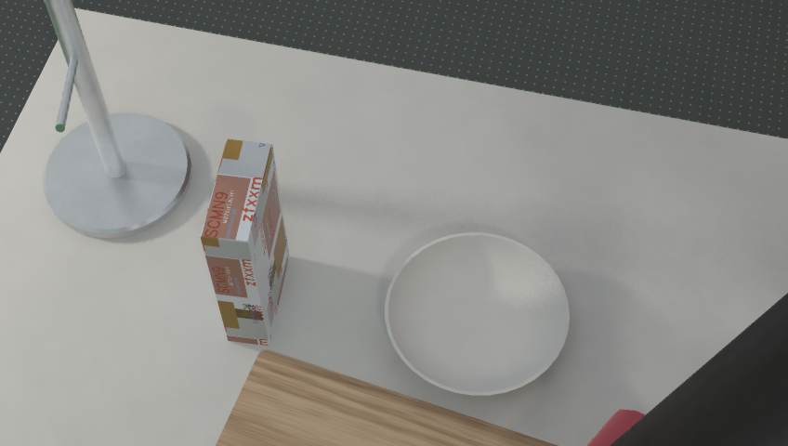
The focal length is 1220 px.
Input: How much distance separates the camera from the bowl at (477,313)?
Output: About 1082 millimetres.
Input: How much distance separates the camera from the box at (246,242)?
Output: About 923 millimetres.
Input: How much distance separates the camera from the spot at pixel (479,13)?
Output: About 2356 millimetres.
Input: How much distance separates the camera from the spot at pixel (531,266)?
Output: About 1081 millimetres.
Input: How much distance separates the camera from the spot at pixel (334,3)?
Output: About 2372 millimetres.
